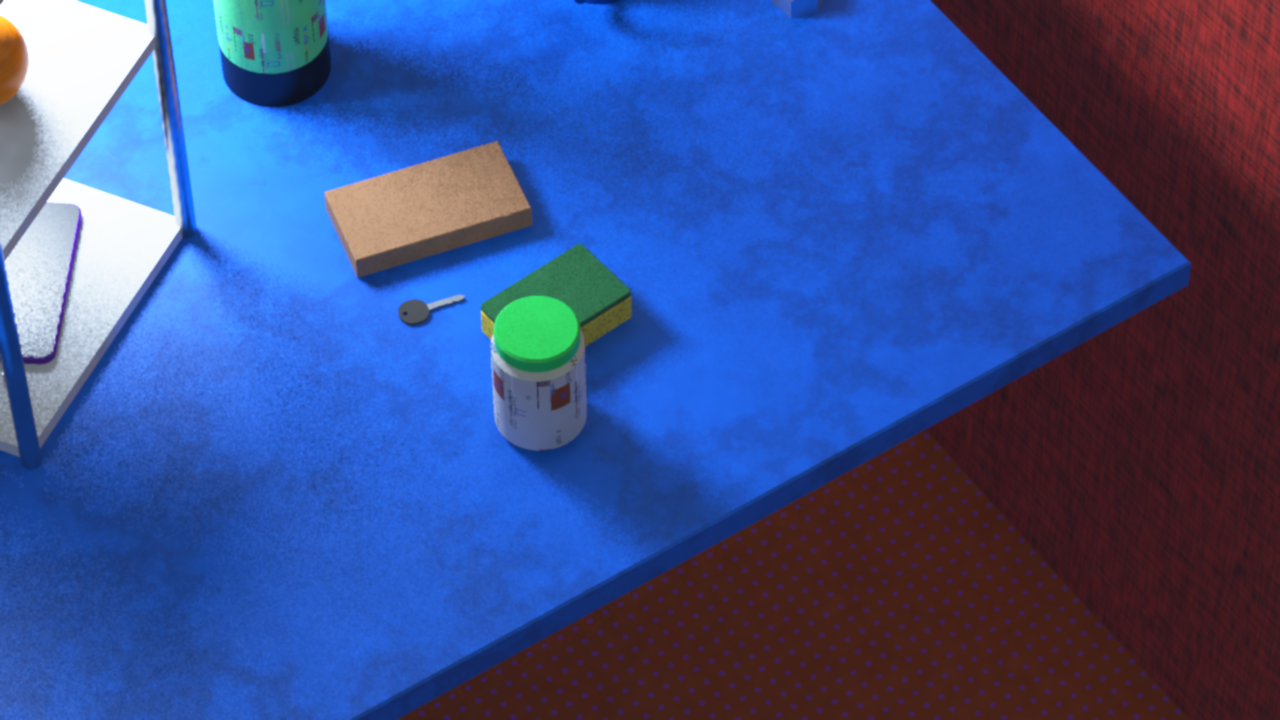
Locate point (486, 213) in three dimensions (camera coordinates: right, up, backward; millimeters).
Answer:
(-119, 114, -3397)

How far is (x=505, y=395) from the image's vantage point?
3.234m

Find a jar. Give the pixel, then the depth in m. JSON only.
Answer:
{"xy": [538, 373], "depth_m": 3.205}

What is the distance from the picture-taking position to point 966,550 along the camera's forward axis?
435.9 centimetres

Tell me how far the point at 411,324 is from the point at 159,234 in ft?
0.706

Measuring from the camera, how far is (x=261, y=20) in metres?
3.420

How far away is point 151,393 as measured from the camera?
3315mm

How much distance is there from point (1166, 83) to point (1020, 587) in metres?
0.785

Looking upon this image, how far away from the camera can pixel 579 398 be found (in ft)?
10.661

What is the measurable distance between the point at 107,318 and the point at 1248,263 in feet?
3.276

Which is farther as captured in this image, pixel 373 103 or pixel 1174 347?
pixel 1174 347

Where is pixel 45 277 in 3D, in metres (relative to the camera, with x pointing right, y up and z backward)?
(-0.458, 0.064, -3.361)

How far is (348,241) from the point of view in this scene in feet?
11.090

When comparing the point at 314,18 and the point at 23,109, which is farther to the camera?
the point at 314,18

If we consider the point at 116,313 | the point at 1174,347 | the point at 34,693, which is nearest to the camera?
the point at 34,693

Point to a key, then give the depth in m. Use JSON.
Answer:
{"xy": [422, 309], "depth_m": 3.361}

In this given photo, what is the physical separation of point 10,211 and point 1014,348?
2.532 ft

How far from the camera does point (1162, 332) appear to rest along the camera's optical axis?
3910 mm

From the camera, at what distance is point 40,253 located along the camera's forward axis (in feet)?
11.077
